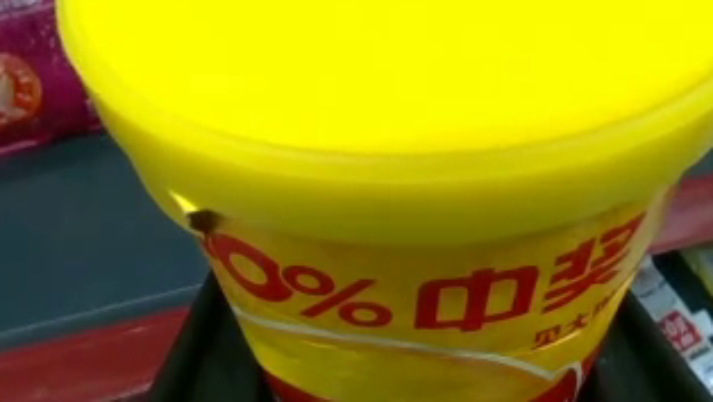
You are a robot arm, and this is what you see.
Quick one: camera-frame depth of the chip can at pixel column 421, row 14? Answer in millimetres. 59
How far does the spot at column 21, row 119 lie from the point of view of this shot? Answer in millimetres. 463
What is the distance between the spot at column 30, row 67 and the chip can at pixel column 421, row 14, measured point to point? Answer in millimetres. 444
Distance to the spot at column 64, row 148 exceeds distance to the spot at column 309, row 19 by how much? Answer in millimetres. 424
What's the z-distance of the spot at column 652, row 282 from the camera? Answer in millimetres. 844
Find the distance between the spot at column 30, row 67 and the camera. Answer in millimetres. 449
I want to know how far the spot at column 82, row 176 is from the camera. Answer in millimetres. 460
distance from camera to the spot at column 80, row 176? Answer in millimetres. 460
